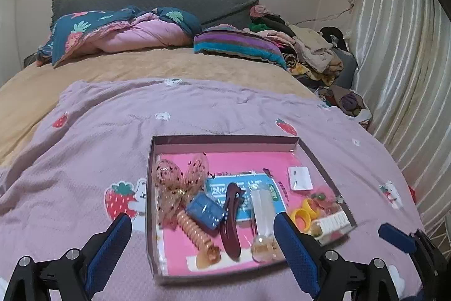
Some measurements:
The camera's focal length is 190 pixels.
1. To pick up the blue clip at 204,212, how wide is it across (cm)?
4.4 centimeters
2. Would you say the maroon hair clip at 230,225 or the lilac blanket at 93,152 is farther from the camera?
The lilac blanket
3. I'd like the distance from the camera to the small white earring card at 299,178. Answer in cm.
31.2 centimeters
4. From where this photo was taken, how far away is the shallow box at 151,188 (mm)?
243 millimeters
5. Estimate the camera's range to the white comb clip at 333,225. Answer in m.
0.216 meters
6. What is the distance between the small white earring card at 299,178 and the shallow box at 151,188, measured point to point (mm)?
251 millimeters
